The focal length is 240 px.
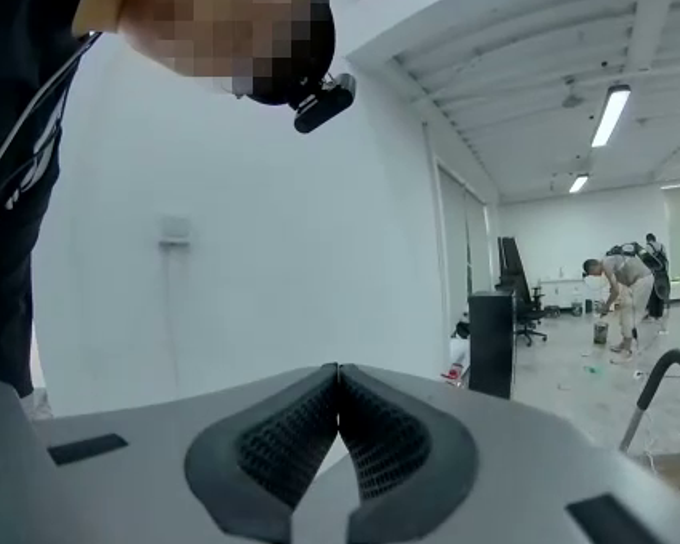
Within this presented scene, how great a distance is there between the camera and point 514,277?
4.164 m

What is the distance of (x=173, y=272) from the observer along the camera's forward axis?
591 mm

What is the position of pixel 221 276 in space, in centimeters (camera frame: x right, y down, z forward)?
(-36.2, 1.7, 69.5)

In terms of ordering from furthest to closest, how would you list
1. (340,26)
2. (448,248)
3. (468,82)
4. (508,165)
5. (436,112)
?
(508,165), (448,248), (436,112), (468,82), (340,26)

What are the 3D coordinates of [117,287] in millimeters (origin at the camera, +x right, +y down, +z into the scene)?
(-562, 53, 485)

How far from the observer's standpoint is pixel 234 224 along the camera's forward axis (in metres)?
0.718

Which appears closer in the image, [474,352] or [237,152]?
[237,152]

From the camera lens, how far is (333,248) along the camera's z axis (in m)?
1.048

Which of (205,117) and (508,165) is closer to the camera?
(205,117)

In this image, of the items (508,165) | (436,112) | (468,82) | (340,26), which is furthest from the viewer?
(508,165)

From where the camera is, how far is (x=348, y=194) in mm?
1119

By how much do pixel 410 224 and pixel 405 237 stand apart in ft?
0.412

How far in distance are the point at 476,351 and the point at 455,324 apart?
935 mm

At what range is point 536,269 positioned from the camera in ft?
14.959

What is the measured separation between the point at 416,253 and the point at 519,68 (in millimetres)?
1770

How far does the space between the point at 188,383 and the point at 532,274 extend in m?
6.232

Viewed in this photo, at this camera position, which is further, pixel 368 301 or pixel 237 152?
pixel 368 301

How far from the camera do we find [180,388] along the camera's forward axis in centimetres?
59.6

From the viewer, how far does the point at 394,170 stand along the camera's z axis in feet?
4.827

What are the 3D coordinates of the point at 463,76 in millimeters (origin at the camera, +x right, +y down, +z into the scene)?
(1027, -1579, 1469)

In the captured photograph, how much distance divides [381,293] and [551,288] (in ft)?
17.586

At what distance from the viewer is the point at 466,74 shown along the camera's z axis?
57.00 inches

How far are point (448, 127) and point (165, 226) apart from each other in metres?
2.787
